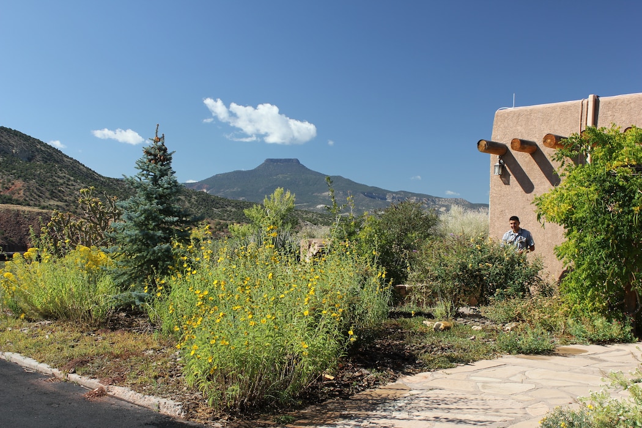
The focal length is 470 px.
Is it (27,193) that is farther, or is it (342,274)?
(27,193)

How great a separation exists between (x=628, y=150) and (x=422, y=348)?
3565mm

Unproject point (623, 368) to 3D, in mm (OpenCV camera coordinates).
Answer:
(3103, 1591, 4789)

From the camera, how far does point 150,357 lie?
532 cm

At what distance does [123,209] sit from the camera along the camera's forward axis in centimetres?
795

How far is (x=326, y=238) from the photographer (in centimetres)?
962

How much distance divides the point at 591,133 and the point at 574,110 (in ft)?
10.8

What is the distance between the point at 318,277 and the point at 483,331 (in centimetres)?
273

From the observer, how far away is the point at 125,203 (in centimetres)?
763

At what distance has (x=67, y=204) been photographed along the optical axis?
32.8 metres

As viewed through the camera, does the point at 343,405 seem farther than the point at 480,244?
No

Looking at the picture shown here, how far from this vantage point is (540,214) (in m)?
6.53

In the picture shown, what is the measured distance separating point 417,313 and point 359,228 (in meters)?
2.66

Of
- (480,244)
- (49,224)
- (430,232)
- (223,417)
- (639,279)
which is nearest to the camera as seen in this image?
(223,417)

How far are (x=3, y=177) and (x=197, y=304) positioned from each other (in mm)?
38452

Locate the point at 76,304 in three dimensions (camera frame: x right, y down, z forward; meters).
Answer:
(-3.58, 1.32, 6.82)

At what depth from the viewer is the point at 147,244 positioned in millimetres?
7457

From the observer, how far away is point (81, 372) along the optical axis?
4.84 metres

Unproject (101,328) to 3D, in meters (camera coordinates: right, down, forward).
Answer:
(-3.16, 1.65, 6.73)

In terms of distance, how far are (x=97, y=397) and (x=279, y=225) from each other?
8.12 meters

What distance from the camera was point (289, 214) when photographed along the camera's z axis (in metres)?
17.7

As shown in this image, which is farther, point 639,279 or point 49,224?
point 49,224

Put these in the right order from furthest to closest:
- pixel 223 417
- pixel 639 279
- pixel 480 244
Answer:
pixel 480 244 → pixel 639 279 → pixel 223 417
